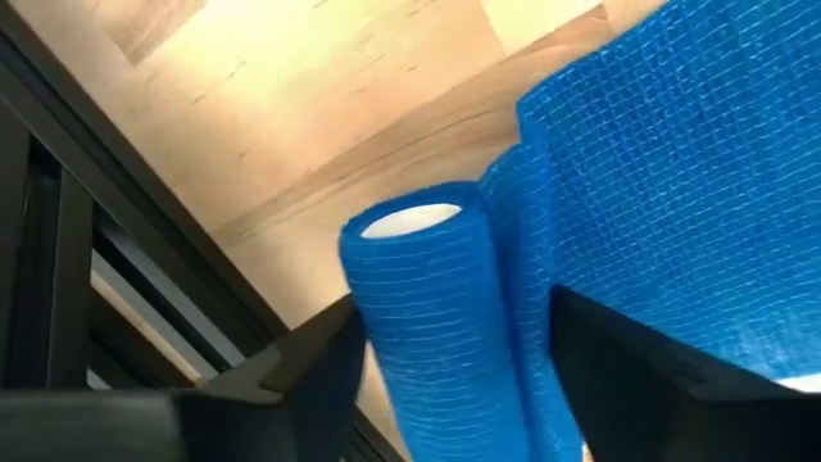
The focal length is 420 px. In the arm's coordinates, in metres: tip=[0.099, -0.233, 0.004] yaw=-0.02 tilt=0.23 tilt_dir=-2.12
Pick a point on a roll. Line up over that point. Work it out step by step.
Roll: pixel (423, 308)
Spot straight below the gripper: (452, 307)
Error right in the picture ≈ -0.006 m
Error up in the picture ≈ 0.017 m
Picture right, in the arm's axes = (cos(yaw), sin(yaw)) = (cos(-0.02), sin(-0.02)) = (1.000, -0.020)
Picture up, in the arm's axes = (-sin(yaw), cos(yaw)) = (0.020, 1.000)
Move = error right · picture right + error up · picture up = -0.006 · (1.000, -0.020) + 0.017 · (0.020, 1.000) = (-0.006, 0.017) m
Target = tip + move = (0.099, -0.233) + (-0.006, 0.017) = (0.093, -0.216) m
Distance to move = √((-0.006)² + 0.017²) = 0.018 m
Lined up to begin with (within 0.02 m)? 0.018 < 0.02, so yes
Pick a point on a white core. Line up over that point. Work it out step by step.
White core: pixel (411, 221)
Spot straight below the gripper: (452, 307)
Error right in the picture ≈ -0.010 m
Error up in the picture ≈ 0.032 m
Picture right, in the arm's axes = (cos(yaw), sin(yaw)) = (cos(-0.02), sin(-0.02)) = (1.000, -0.020)
Picture up, in the arm's axes = (-sin(yaw), cos(yaw)) = (0.020, 1.000)
Move = error right · picture right + error up · picture up = -0.010 · (1.000, -0.020) + 0.032 · (0.020, 1.000) = (-0.009, 0.032) m
Target = tip + move = (0.099, -0.233) + (-0.009, 0.032) = (0.090, -0.201) m
Distance to move = √((-0.009)² + 0.032²) = 0.033 m
Lined up to begin with (within 0.02 m)? 0.033 ≥ 0.02, so no
